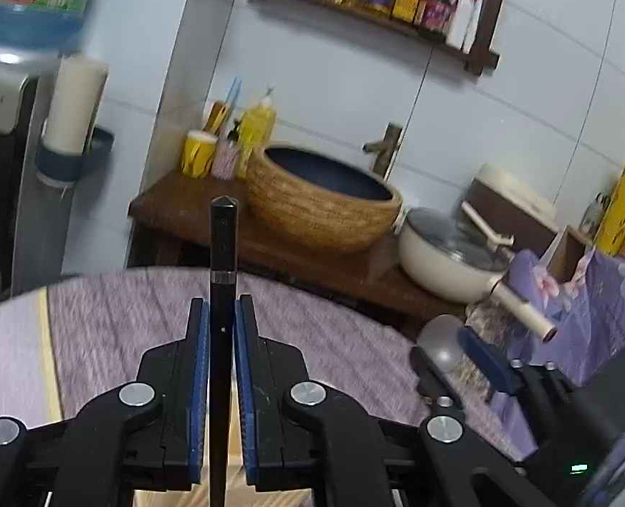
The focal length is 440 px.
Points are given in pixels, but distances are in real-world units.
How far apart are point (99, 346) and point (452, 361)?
1.327ft

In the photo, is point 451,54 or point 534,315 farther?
point 451,54

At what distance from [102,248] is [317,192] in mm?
541

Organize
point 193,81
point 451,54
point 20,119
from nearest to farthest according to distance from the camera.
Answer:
point 20,119
point 193,81
point 451,54

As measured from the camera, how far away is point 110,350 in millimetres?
485

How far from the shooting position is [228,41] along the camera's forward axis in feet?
3.739

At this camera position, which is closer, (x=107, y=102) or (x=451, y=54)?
(x=107, y=102)

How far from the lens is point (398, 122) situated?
1.233 m

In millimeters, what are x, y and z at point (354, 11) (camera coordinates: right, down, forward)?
(134, -618, 1021)

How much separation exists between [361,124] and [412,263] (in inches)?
18.92

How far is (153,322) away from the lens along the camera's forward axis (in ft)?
1.853

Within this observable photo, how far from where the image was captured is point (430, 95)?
1198 mm

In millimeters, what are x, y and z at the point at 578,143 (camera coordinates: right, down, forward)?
(910, -321, 1244)

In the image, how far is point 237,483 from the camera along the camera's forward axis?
27.9 cm

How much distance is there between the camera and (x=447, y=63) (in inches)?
45.68

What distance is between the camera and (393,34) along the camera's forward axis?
1.131 meters

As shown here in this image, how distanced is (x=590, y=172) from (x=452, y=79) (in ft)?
2.004

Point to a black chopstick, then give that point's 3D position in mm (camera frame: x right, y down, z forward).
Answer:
(221,261), at (-23, 2, 108)
